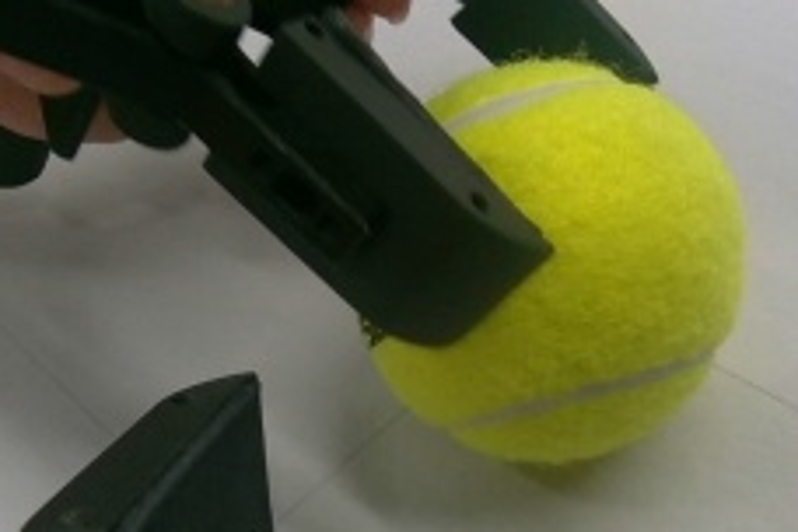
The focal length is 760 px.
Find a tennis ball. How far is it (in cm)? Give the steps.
Position in the image: (582, 362)
Edge pixels: (523, 460), (614, 75)
Apparent span = sqrt((614 - 523)**2 + (460 - 75)**2) = 396 px
Real span ~ 6.0 cm
Distance from the camera = focal length * real span / apparent span = 760 * 6.0 / 396 = 11.5 cm
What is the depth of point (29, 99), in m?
0.148
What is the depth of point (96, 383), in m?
0.167
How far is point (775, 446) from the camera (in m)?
0.147
